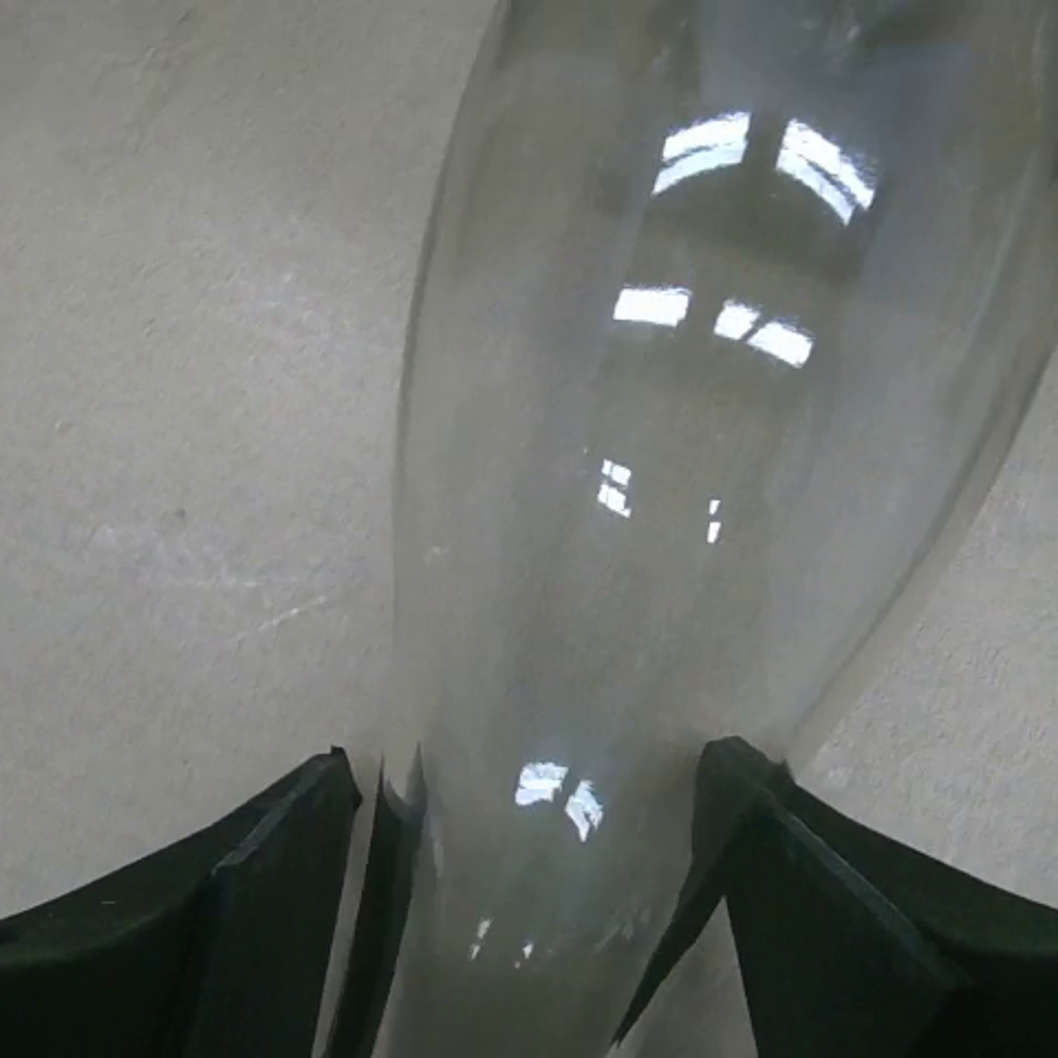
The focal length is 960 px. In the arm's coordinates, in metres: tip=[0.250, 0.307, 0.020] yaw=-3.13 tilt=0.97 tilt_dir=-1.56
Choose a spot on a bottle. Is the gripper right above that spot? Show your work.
Bottle: pixel (772, 186)
Spot straight below the gripper: (531, 776)
Gap right in the picture ≈ 0.043 m
Gap up in the picture ≈ 0.100 m
Picture right, in the arm's axes = (cos(yaw), sin(yaw)) = (cos(-3.13), sin(-3.13)) = (-1.000, -0.012)
Picture up, in the arm's axes = (-sin(yaw), cos(yaw)) = (0.012, -1.000)
Move = gap right * picture right + gap up * picture up = 0.043 * (-1.000, -0.012) + 0.100 * (0.012, -1.000) = (-0.042, -0.101) m
Target = tip + move = (0.250, 0.307) + (-0.042, -0.101) = (0.208, 0.206) m
Length of the move = sqrt((-0.042)^2 + (-0.101)^2) = 0.109 m
Lined up (within 0.02 m)? 0.109 >= 0.02, so no
